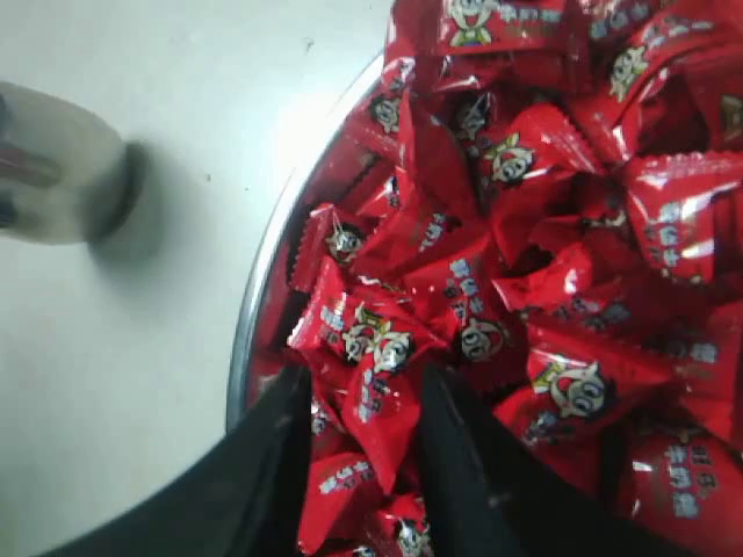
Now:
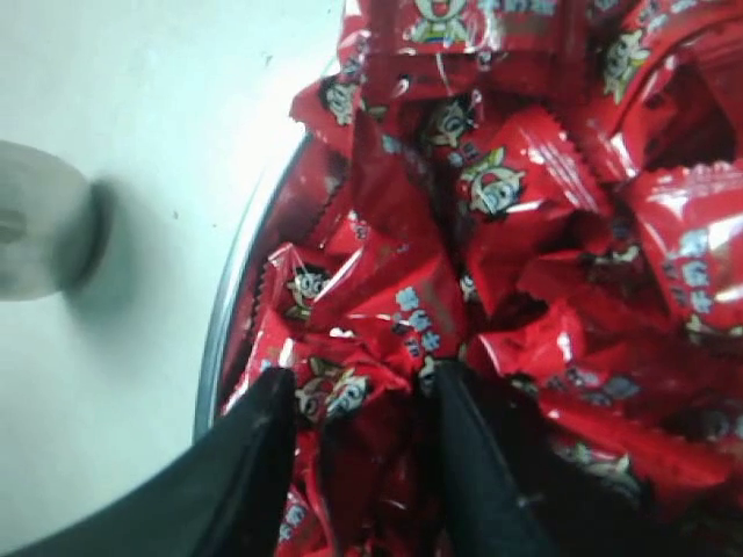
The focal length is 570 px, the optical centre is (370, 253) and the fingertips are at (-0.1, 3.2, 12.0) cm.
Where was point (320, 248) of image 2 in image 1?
[355, 212]
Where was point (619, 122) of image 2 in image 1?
[620, 117]
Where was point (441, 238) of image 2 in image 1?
[471, 200]
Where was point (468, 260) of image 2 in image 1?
[490, 220]
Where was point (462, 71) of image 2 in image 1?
[490, 68]
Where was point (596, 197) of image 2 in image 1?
[593, 163]
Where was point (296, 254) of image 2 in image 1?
[335, 214]
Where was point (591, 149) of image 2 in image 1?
[595, 137]
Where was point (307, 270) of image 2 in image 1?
[343, 229]
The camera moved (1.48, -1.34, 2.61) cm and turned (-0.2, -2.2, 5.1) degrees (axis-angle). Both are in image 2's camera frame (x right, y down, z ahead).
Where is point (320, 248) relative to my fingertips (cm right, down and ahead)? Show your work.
Match in image 1: (355, 212)
Lens distortion: small
With the camera's turn undone = (355, 212) rotated by (0.2, 2.2, -5.1) degrees = (373, 211)
Shift in x = 373 − 320 = 53 px
Pixels from centre = 373 − 370 = 3 px
Depth = (focal length × move right − pixels from centre × move ahead) ÷ shift = (570 × 1.48 − 3 × 2.61) ÷ 53 = (843.6 − 7.83) ÷ 53 = 835.77 ÷ 53 = 15.8 cm
Right of the camera = (x − centre x) × depth ÷ focal length = (320 − 370) × 15.8 ÷ 570 = -1.4 cm
Down from the camera = (y − centre y) × depth ÷ focal length = (248 − 253) × 15.8 ÷ 570 = -0.1 cm
Offset = (right, down, depth) − fingertips = (-1.4, -0.1, 15.8) − (-0.1, 3.2, 12.0) = (-1.3, -3.3, 3.8) cm
Between the fingers? no
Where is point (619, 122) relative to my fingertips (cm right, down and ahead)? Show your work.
Match in image 1: (620, 117)
Lens distortion: small
With the camera's turn undone = (620, 117) rotated by (0.2, 2.2, -5.1) degrees = (633, 89)
Shift in y = 89 − 122 = -33 px
Pixels from centre = 89 − 253 = -164 px
Depth = (focal length × move down − pixels from centre × move ahead) ÷ shift = (570 × (-1.34) − (-164) × 2.61) ÷ (-33) = (-763.8 − (-428.04)) ÷ (-33) = -335.76 ÷ (-33) = 10.2 cm
Right of the camera = (x − centre x) × depth ÷ focal length = (619 − 370) × 10.2 ÷ 570 = 4.5 cm
Down from the camera = (y − centre y) × depth ÷ focal length = (122 − 253) × 10.2 ÷ 570 = -2.3 cm
Offset = (right, down, depth) − fingertips = (4.5, -2.3, 10.2) − (-0.1, 3.2, 12.0) = (4.6, -5.5, -1.8) cm
Between the fingers? no
